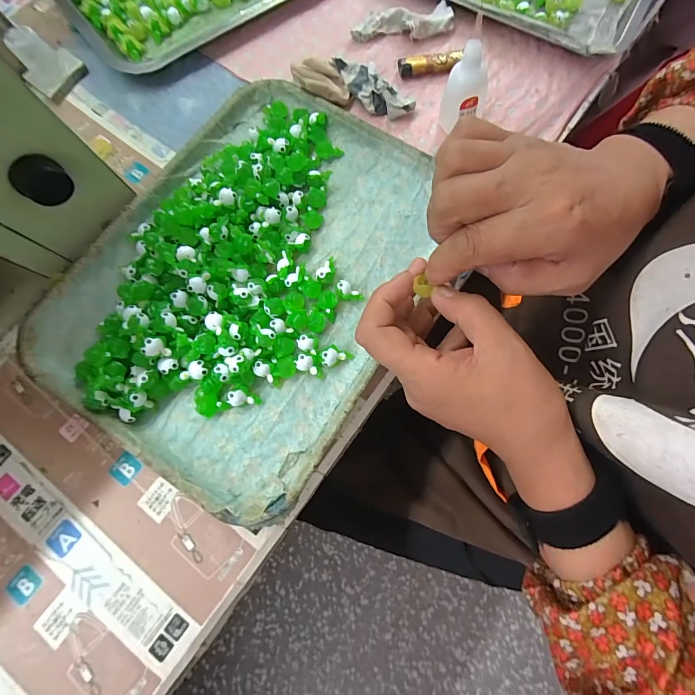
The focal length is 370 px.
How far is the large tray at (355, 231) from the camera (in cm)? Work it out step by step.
Edges: (372, 125), (129, 451)
True size ≈ 34.9 cm
Size in pixels = √((372 - 129)² + (451 - 125)²) = 407 px
Distance = focal length · true size / size in pixels = 370 · 34.9 / 407 = 31.7 cm
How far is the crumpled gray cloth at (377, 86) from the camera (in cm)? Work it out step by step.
Edges: (334, 57), (402, 116)
True size ≈ 9.1 cm
Size in pixels = √((402 - 334)² + (116 - 57)²) = 90 px
Distance = focal length · true size / size in pixels = 370 · 9.1 / 90 = 37.4 cm
